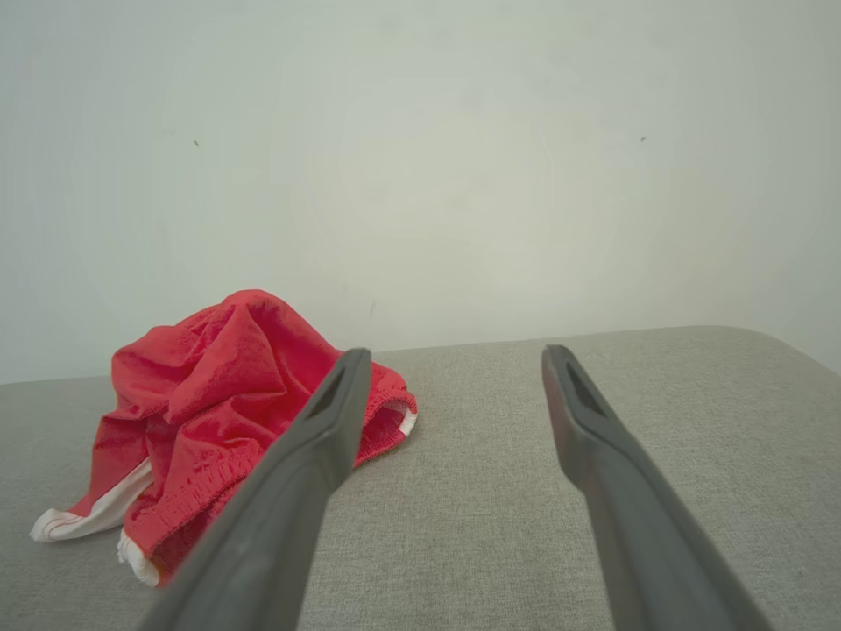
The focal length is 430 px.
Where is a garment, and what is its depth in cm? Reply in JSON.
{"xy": [220, 373], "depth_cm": 25.5}
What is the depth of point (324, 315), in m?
0.632
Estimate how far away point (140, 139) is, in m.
0.537
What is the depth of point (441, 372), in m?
0.417
